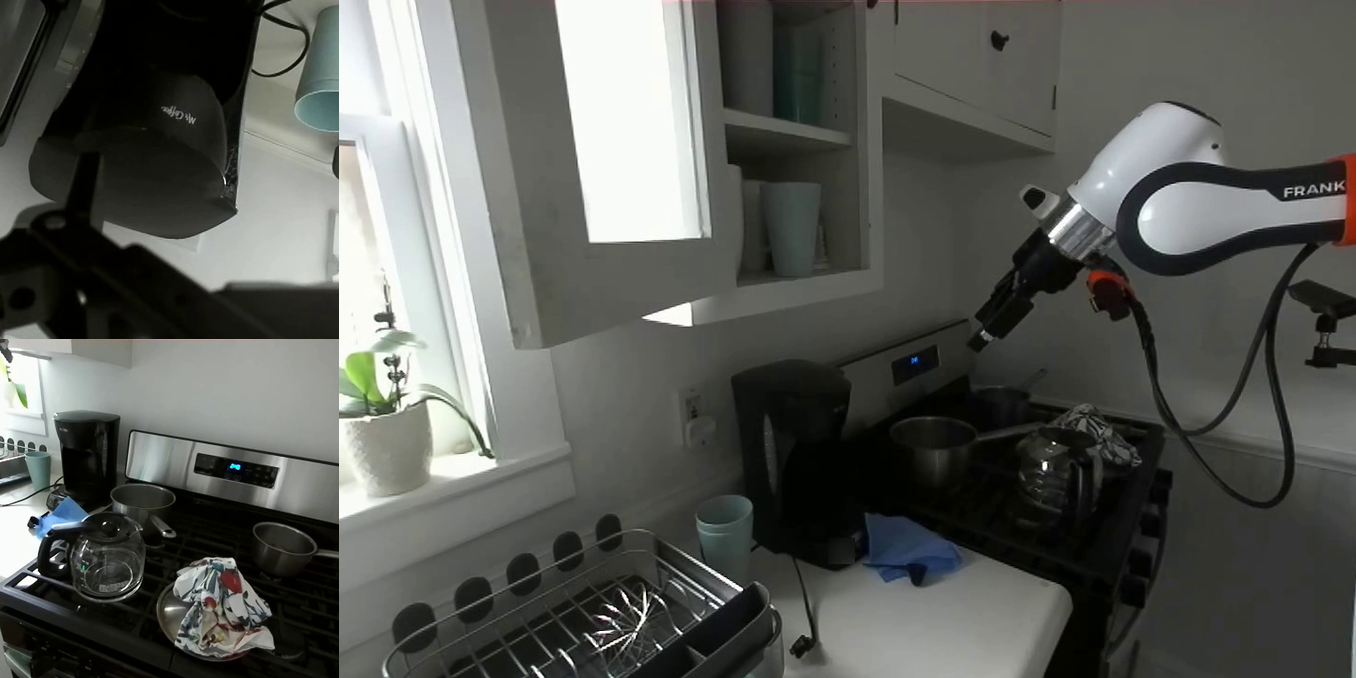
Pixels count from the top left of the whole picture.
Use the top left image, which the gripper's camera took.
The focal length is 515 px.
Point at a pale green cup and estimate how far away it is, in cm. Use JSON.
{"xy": [335, 55], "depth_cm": 59.7}
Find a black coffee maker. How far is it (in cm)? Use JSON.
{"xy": [156, 132], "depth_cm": 42.7}
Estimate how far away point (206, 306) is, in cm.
8.1
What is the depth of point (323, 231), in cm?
75.8
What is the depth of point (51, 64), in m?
0.717
